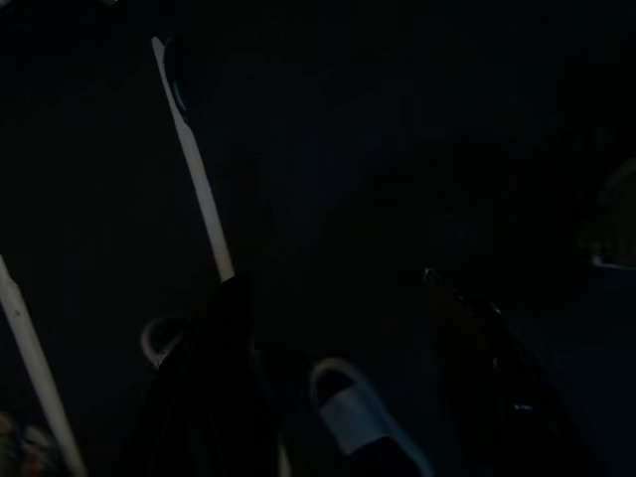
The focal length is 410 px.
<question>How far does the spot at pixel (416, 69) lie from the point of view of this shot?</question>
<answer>~38.8 cm.</answer>
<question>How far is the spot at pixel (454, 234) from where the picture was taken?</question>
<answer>~40.9 cm.</answer>
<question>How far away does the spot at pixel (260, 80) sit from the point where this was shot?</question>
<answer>~44.0 cm.</answer>
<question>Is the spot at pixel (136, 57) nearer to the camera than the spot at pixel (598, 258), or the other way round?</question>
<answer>The spot at pixel (598, 258).</answer>
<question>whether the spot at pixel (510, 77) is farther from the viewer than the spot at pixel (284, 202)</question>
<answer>No.</answer>
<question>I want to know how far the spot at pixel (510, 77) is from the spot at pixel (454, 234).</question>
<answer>~15.3 cm.</answer>
